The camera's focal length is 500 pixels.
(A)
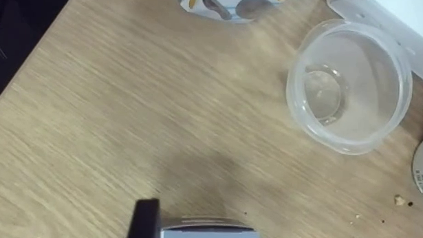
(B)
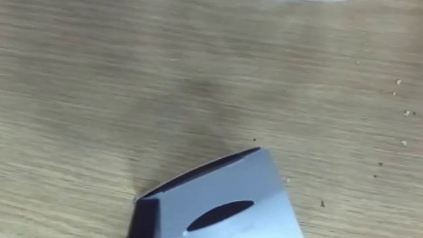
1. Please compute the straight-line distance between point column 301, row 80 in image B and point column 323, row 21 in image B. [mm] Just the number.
41
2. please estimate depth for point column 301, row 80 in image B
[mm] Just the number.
325
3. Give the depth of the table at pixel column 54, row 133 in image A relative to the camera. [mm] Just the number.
390
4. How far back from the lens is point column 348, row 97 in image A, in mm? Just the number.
408
